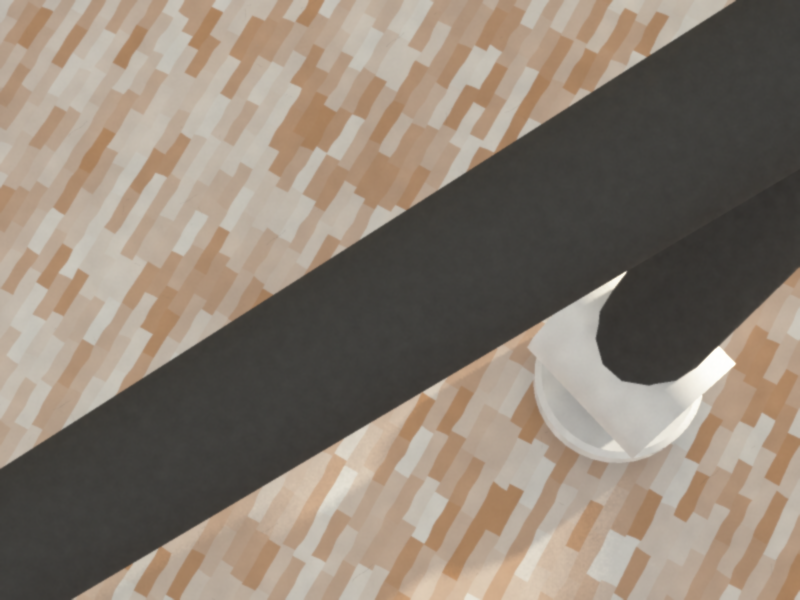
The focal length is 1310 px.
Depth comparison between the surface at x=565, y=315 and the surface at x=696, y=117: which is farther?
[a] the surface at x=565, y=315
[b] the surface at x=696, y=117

[a] the surface at x=565, y=315

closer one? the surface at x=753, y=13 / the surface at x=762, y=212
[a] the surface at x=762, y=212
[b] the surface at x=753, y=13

[b] the surface at x=753, y=13

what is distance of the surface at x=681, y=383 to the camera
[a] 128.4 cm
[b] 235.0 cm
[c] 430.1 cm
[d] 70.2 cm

[d] 70.2 cm

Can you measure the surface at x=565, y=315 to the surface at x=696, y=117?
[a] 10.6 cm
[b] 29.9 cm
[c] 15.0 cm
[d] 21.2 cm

[b] 29.9 cm

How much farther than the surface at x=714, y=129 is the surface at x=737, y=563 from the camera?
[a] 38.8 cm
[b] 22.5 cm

[a] 38.8 cm

